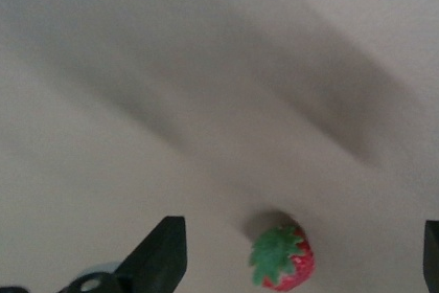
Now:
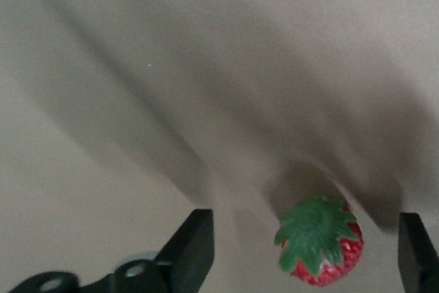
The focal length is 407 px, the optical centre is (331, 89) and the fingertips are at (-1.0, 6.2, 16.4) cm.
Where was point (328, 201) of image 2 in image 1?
[282, 229]
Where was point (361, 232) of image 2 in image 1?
[309, 246]
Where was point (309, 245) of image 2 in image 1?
[269, 264]
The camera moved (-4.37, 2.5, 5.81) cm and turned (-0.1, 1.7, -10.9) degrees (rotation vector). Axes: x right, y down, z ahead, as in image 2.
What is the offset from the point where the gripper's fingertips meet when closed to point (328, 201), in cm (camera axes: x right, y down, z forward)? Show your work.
Same point in image 1: (282, 229)
Lens distortion: small
Without the rotation = (282, 229) rotated by (0.1, -1.7, 10.9) degrees = (244, 216)
Disparity in x = 244 - 328 = -84 px
Pixels from centre = 244 - 331 = -87 px
Depth = (focal length * move right - pixels from centre * move ahead) / disparity = (407 * (-4.37) - (-87) * 5.81) / (-84) = (-1778.59 - (-505.47)) / (-84) = -1273.12 / (-84) = 15.2 cm
Right of the camera = (x - centre x) * depth / focal length = (328 - 331) * 15.2 / 407 = -0.1 cm
Down from the camera = (y - centre y) * depth / focal length = (201 - 89) * 15.2 / 407 = 4.2 cm
From the fingertips = (right, down, depth) - fingertips = (-0.1, 4.2, 15.2) - (-1.0, 6.2, 16.4) = (0.9, -2.0, -1.2) cm
If I closed now, would that point be between the fingertips? no
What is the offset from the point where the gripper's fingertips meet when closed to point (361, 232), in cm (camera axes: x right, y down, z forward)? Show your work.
Same point in image 1: (309, 246)
Lens distortion: small
Without the rotation = (309, 246) rotated by (0.1, -1.7, 10.9) degrees = (268, 238)
Disparity in x = 268 - 361 = -93 px
Pixels from centre = 268 - 331 = -63 px
Depth = (focal length * move right - pixels from centre * move ahead) / disparity = (407 * (-4.37) - (-63) * 5.81) / (-93) = (-1778.59 - (-366.03)) / (-93) = -1412.56 / (-93) = 15.2 cm
Right of the camera = (x - centre x) * depth / focal length = (361 - 331) * 15.2 / 407 = 1.1 cm
Down from the camera = (y - centre y) * depth / focal length = (232 - 89) * 15.2 / 407 = 5.3 cm
From the fingertips = (right, down, depth) - fingertips = (1.1, 5.3, 15.2) - (-1.0, 6.2, 16.4) = (2.1, -0.9, -1.2) cm
If I closed now, would that point be between the fingertips? maybe
